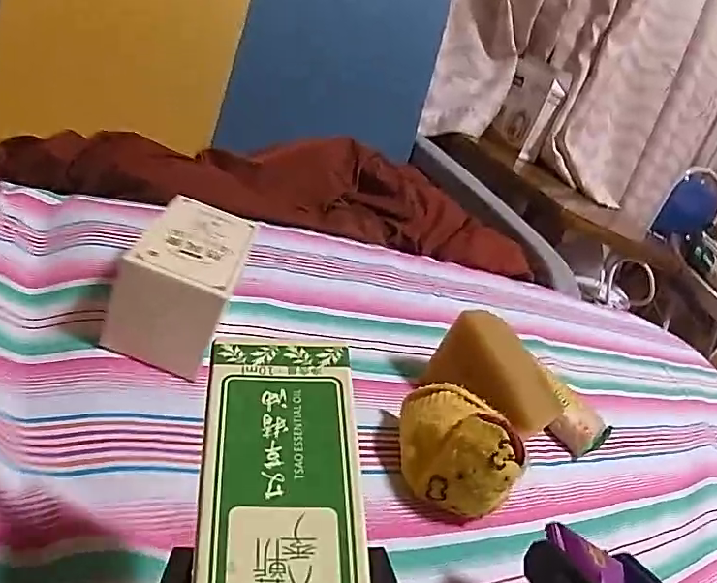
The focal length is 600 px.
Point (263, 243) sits 443 millimetres from the camera.
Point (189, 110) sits 895 millimetres from the camera.
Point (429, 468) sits 272 millimetres from the camera.
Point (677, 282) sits 1712 millimetres from the camera.
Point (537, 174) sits 1255 millimetres from the camera.
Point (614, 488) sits 371 millimetres from the camera.
